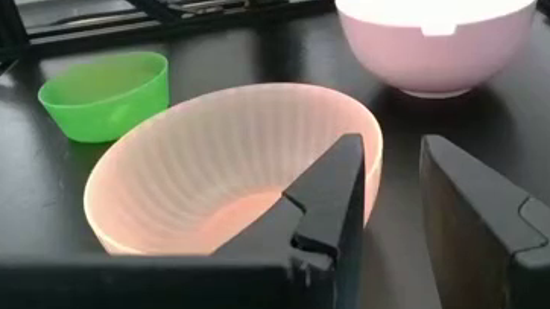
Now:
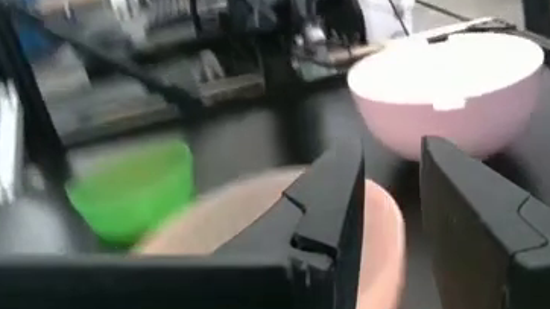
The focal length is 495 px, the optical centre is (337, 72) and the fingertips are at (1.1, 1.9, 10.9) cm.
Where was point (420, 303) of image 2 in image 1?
[394, 218]
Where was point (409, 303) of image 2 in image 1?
[381, 218]
